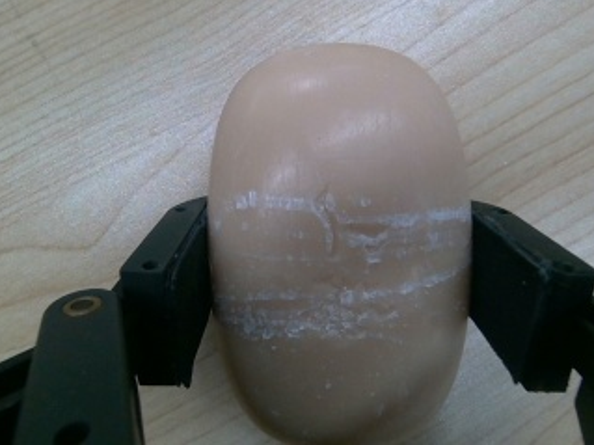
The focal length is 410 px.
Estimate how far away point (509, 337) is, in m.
0.07
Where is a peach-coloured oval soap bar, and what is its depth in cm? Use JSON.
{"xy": [339, 202], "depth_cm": 6.8}
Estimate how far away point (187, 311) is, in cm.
7.5
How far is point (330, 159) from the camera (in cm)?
6.9
